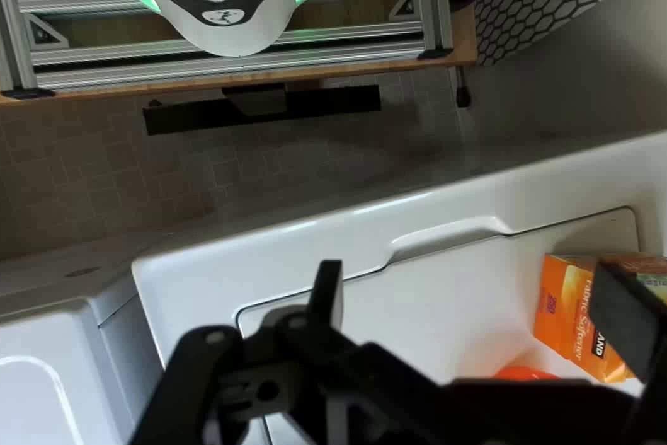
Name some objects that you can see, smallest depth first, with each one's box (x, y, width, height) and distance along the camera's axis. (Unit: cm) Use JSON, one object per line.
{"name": "orange fabric softener box", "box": [534, 255, 96, 128], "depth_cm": 50.9}
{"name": "aluminum frame", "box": [2, 0, 35, 88], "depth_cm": 53.8}
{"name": "aluminum frame", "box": [31, 21, 392, 45], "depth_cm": 57.9}
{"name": "aluminum frame", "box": [37, 39, 388, 51], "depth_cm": 59.2}

